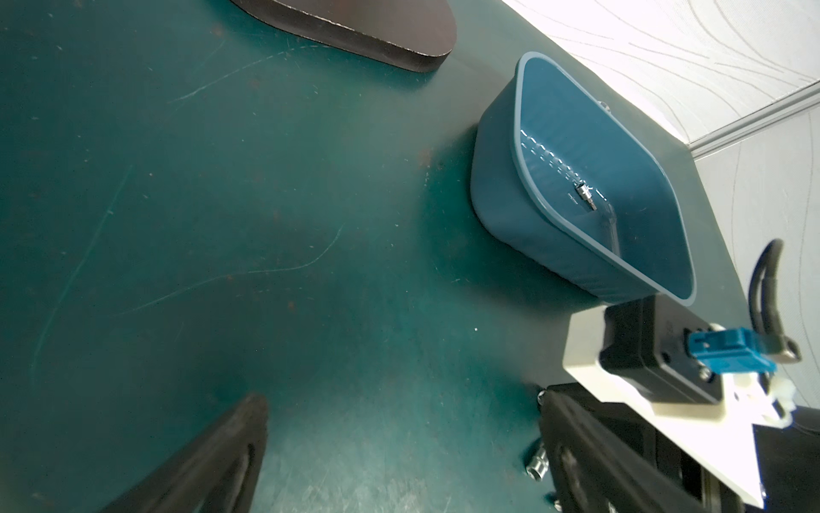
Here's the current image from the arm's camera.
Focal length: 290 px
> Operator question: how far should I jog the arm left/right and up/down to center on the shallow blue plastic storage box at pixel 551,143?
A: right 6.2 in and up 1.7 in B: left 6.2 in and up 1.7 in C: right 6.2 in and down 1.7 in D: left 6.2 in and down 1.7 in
A
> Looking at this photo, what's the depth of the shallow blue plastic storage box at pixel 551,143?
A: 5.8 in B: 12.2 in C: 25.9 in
B
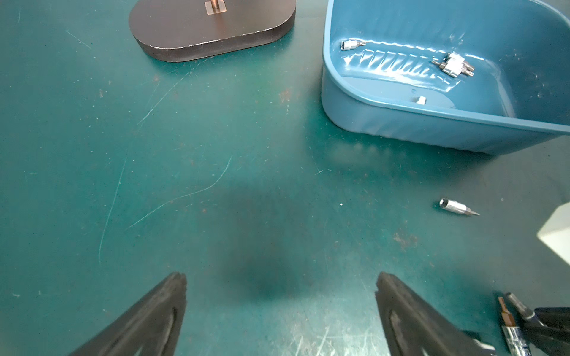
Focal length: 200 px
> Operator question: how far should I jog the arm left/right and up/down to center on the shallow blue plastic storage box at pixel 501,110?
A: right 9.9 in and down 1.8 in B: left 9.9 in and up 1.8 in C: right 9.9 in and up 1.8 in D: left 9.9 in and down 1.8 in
C
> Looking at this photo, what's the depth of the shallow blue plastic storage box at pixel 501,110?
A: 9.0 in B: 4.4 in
A
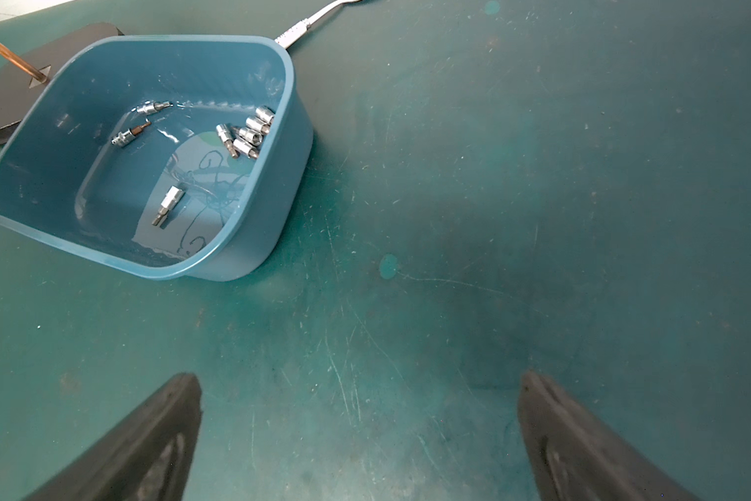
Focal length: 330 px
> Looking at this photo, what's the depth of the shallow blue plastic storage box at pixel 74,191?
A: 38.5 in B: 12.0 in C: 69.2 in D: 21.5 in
B
